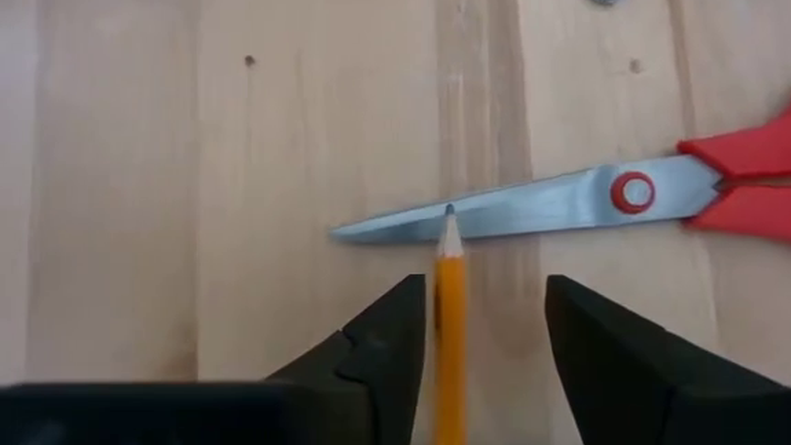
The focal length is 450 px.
Which of the orange pencil at pixel (x=451, y=325) or the red-handled scissors at pixel (x=716, y=201) would a right-to-left scan of the image pass over second? Answer in JSON.
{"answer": "the orange pencil"}
Shifting my gaze from the red-handled scissors at pixel (x=716, y=201) to the orange pencil at pixel (x=451, y=325) in this shot, do my eyes move left or right? Answer in JSON.
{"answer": "left"}
